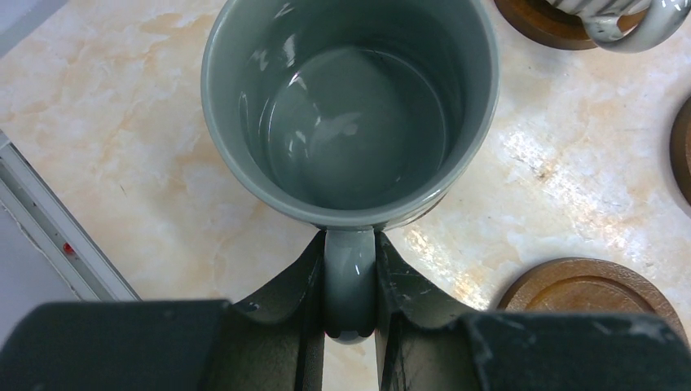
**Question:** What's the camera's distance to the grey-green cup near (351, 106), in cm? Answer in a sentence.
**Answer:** Measured from the camera, the grey-green cup near (351, 106) is 15 cm away.

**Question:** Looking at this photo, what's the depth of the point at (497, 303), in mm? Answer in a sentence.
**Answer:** The camera is separated from the point at (497, 303) by 215 mm.

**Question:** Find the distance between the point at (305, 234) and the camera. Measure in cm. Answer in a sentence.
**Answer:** Along the camera's viewing axis, the point at (305, 234) is 22 cm out.

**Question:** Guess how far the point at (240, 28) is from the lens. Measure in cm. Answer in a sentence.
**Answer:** Relative to the camera, the point at (240, 28) sits at a depth of 12 cm.

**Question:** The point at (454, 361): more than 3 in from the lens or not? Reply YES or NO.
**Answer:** NO

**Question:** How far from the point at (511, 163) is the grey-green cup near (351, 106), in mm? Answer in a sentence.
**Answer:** The actual distance between the grey-green cup near (351, 106) and the point at (511, 163) is close to 128 mm.

